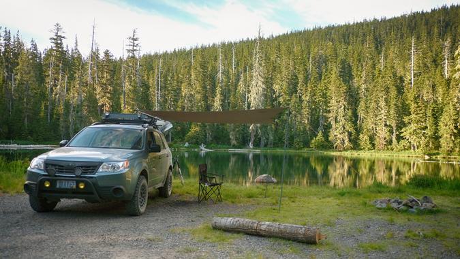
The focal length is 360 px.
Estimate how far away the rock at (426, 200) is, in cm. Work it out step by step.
Endpoints: (420, 200), (432, 201)
Physical span ≈ 33.3 cm
Span in the image = √((432 - 420)² + (201 - 200)²) = 12 px
Depth = focal length · physical span / span in the image = 360 · 33.3 / 12 = 999.0 cm
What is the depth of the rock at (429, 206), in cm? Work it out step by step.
Endpoints: (421, 206), (436, 205)
Physical span ≈ 35.5 cm
Span in the image = √((436 - 421)² + (206 - 205)²) = 15 px
Depth = focal length · physical span / span in the image = 360 · 35.5 / 15 = 852.0 cm
